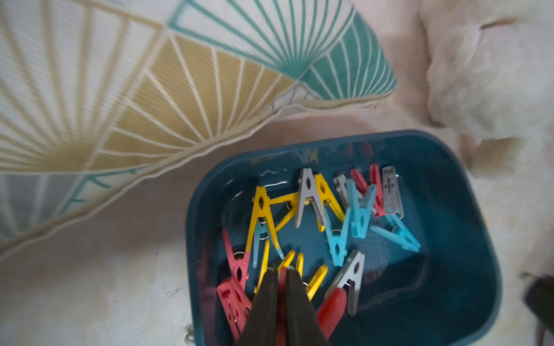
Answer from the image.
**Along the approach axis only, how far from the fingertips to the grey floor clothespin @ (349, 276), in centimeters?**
6.6 cm.

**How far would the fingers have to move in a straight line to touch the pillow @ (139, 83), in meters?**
0.108 m.

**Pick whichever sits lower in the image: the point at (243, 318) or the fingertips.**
The point at (243, 318).

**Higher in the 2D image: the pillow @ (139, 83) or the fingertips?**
The pillow @ (139, 83).

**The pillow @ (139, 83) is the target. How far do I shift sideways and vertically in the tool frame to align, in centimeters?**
Left 6.3 cm and up 8.2 cm.

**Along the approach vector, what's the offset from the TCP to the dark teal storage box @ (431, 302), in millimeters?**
54 mm.

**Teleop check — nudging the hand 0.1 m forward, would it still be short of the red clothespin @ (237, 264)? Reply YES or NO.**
NO.

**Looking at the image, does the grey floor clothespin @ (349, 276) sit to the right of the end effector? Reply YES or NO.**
YES.

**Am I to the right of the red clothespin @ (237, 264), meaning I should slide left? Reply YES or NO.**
YES.

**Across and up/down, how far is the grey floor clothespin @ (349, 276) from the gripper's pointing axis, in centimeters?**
Right 7.0 cm and down 8.8 cm.

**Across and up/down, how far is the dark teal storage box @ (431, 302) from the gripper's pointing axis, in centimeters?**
Right 15.1 cm and down 10.8 cm.

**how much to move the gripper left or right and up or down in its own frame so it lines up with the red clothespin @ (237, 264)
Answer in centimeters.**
Left 3.8 cm and down 6.5 cm.

